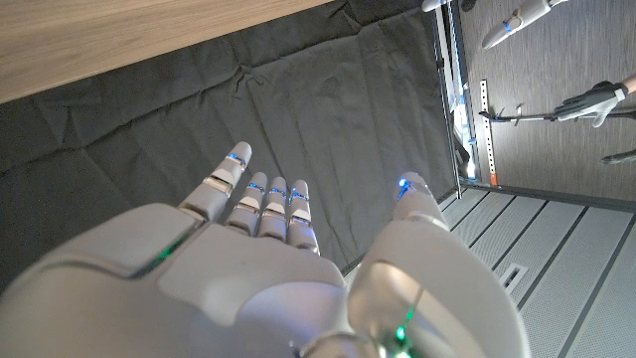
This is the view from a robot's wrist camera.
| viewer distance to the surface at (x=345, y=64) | 2.4 ft |
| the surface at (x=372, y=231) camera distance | 3.1 ft |
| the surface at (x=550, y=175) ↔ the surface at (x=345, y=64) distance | 6.2 ft |
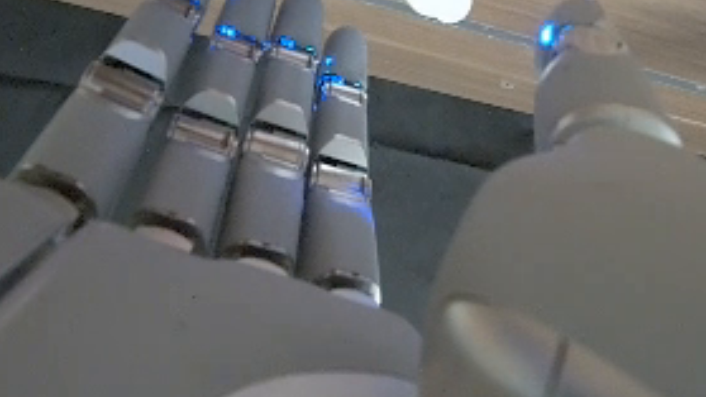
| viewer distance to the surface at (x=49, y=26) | 1.8 ft |
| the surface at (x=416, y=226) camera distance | 2.2 ft |
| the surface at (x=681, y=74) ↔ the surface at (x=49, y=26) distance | 1.8 ft |
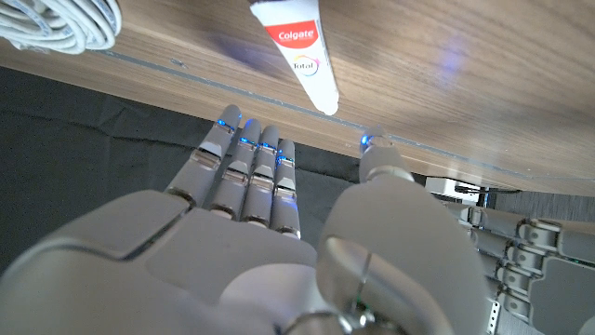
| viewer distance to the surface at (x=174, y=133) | 1.8 ft |
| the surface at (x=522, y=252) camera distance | 0.7 ft |
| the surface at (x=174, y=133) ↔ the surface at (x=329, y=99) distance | 1.7 ft |
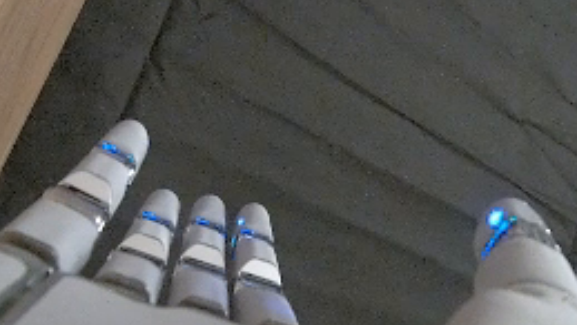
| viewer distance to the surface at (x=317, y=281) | 2.3 ft |
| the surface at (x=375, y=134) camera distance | 2.4 ft |
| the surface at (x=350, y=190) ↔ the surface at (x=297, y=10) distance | 0.8 ft |
